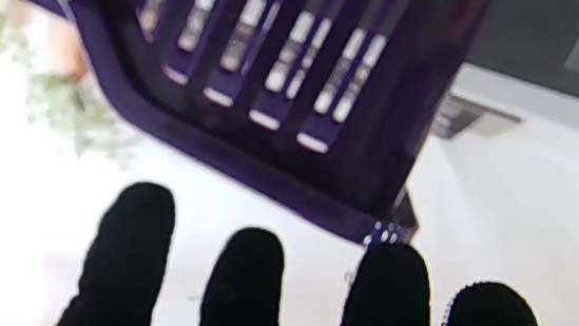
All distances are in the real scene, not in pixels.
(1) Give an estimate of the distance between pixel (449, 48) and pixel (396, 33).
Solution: about 2.1 centimetres
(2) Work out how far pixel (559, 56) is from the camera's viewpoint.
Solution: about 60.7 centimetres
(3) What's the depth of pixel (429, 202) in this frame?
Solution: about 65.6 centimetres
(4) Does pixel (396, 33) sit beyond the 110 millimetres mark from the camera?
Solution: yes
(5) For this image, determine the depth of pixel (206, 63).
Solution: about 22.8 centimetres
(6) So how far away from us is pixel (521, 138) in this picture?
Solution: about 62.2 centimetres
